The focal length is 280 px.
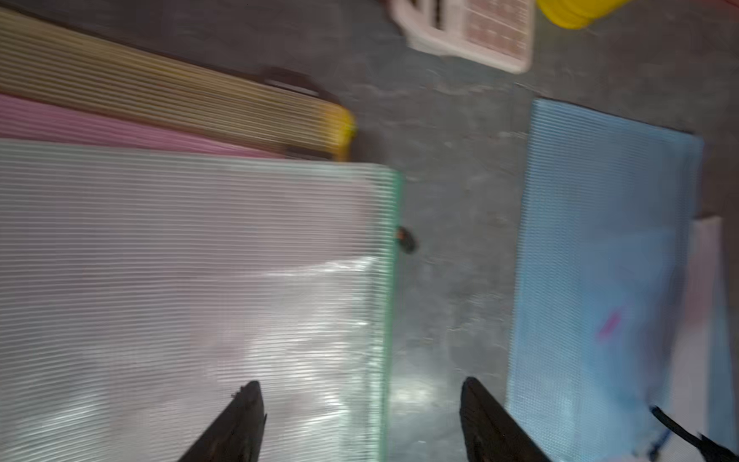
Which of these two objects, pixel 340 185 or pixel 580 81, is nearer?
pixel 340 185

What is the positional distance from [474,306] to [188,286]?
22.8 cm

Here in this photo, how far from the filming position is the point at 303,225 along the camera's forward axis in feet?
0.657

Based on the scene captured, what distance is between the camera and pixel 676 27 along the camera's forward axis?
31.5 centimetres

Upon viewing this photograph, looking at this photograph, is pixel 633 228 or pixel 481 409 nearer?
pixel 481 409

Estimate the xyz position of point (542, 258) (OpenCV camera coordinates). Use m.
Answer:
(0.168, 0.025, 0.279)

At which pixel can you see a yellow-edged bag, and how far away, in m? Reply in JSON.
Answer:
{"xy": [137, 79], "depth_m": 0.165}

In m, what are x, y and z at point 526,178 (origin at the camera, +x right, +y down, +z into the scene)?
(0.145, -0.045, 0.266)

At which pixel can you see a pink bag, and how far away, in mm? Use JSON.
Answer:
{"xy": [70, 122], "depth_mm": 156}

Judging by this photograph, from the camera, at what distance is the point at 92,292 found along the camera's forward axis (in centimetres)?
16.3

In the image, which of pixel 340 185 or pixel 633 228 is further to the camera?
pixel 633 228

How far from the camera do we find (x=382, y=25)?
0.696 ft

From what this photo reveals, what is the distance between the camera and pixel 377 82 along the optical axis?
0.703ft

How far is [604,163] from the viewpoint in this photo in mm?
297

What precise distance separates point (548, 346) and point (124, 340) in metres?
0.357

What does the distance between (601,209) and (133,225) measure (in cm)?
40.7

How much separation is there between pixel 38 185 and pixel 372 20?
23.1 centimetres

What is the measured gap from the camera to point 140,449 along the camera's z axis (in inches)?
6.88

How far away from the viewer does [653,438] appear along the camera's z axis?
1.170 feet
